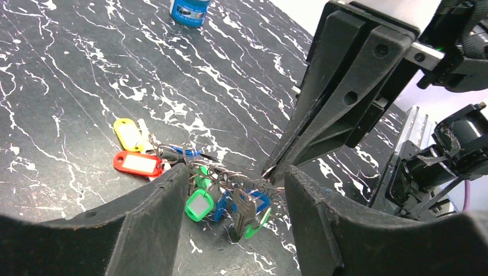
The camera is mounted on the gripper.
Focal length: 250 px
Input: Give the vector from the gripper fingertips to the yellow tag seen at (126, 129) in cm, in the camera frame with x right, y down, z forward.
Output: (-12.3, -3.0, 12.5)
